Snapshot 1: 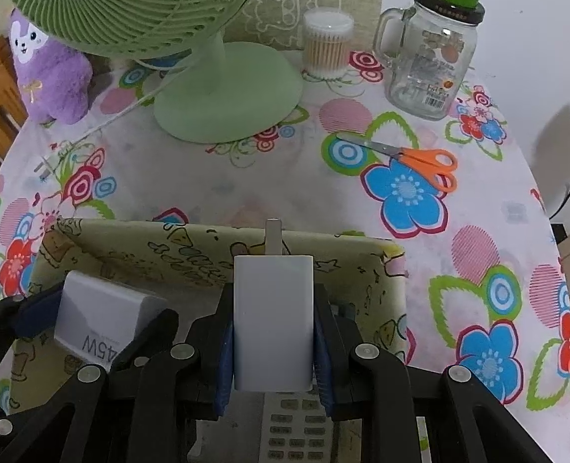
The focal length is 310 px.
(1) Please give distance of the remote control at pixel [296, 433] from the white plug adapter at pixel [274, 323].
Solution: 11.4 cm.
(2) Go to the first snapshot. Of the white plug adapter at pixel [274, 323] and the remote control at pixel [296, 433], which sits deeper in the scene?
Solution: The remote control.
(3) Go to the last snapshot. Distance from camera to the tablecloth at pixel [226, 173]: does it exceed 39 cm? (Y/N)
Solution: N.
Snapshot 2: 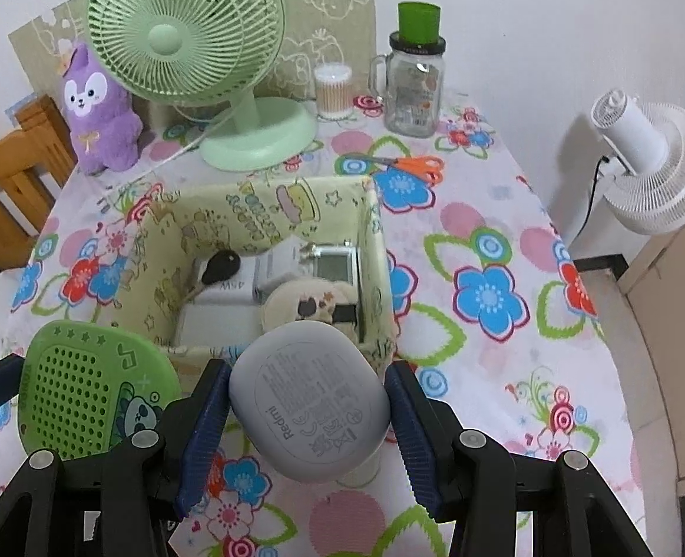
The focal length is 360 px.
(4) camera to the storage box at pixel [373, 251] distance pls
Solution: 25.2 cm.
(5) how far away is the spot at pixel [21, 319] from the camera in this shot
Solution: 33.1 cm.
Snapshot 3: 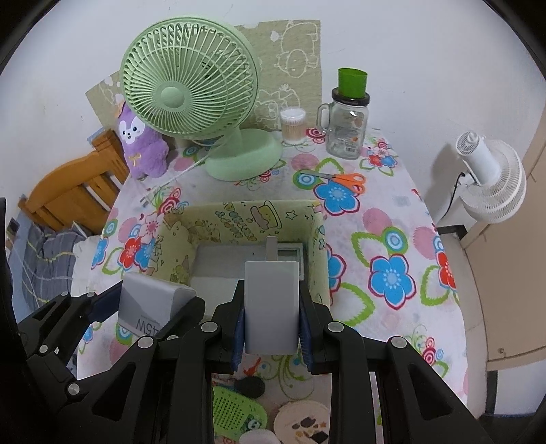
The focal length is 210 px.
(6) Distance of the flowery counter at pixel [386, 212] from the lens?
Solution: 32.8 cm.
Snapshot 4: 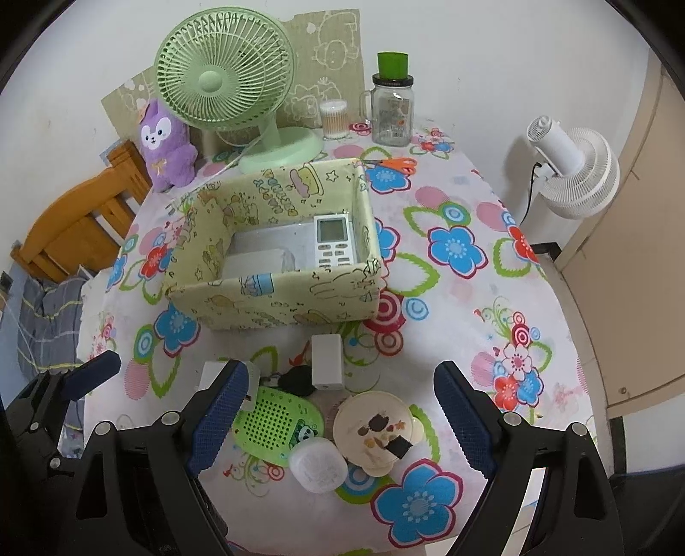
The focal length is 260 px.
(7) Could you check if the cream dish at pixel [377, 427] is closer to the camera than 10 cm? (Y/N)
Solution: N.
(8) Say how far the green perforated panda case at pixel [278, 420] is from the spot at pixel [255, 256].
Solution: 17.9 cm.
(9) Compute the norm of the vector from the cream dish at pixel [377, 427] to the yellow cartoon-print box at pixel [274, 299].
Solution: 14.7 cm.
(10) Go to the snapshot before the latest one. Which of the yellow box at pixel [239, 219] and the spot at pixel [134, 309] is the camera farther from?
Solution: The yellow box at pixel [239, 219].
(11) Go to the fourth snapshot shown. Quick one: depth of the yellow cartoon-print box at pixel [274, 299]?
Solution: 22.0 cm.
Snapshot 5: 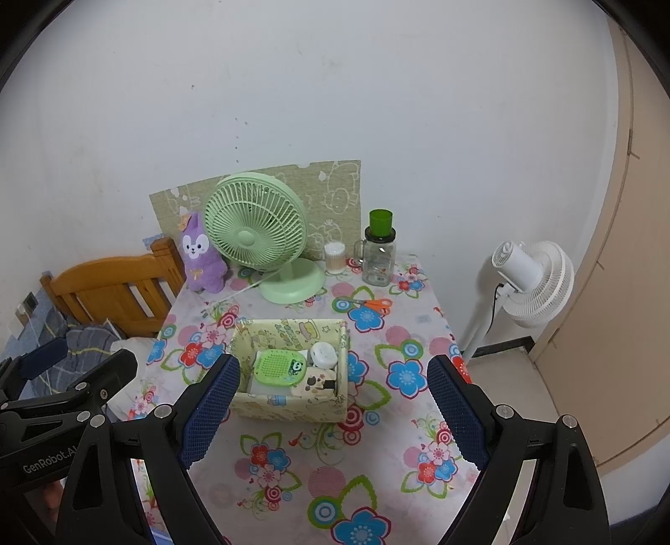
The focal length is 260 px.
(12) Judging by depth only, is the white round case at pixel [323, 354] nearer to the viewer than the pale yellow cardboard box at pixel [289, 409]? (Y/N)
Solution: N.
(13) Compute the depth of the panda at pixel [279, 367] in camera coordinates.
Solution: 42.7 cm.
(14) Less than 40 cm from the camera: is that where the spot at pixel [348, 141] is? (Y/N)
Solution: N.
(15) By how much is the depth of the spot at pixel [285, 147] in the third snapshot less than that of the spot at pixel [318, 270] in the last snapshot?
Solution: 23.5 cm.
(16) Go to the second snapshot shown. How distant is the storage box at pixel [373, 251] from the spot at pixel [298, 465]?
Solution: 17.4 cm.
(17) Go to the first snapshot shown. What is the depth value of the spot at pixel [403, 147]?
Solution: 28.5 cm.
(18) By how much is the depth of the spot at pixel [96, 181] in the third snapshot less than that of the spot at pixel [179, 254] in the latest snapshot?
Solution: 17.8 cm.
